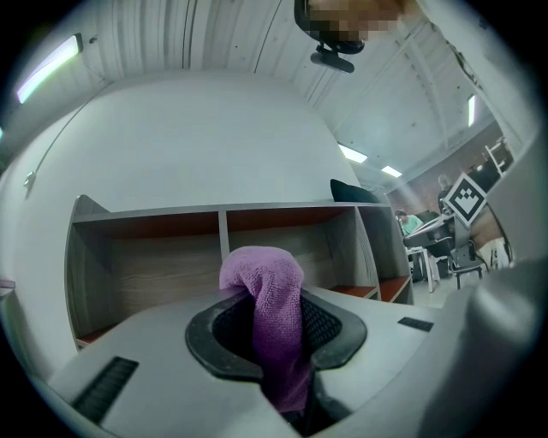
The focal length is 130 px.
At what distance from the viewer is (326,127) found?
748 millimetres

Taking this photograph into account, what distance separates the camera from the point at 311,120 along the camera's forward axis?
706 millimetres

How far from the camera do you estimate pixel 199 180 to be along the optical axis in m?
0.325

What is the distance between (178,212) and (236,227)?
0.139 m

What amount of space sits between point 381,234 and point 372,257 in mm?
269

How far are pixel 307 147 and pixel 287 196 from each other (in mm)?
327

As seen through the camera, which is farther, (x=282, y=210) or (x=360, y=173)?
(x=360, y=173)

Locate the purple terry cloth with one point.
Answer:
[263, 296]

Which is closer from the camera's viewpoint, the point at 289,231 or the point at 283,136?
the point at 289,231

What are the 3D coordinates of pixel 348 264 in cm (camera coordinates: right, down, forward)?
(20.6, 12.6, 31.7)

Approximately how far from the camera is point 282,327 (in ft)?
0.229

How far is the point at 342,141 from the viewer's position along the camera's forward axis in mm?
1968

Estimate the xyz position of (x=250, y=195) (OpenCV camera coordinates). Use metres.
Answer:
(-0.069, -0.069, 0.363)

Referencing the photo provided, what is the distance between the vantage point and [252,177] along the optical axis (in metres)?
0.387

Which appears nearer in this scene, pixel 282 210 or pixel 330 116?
pixel 282 210

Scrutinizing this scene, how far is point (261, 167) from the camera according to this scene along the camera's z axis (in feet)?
1.358

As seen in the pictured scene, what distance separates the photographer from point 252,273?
8.0 centimetres

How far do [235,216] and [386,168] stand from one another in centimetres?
402.8
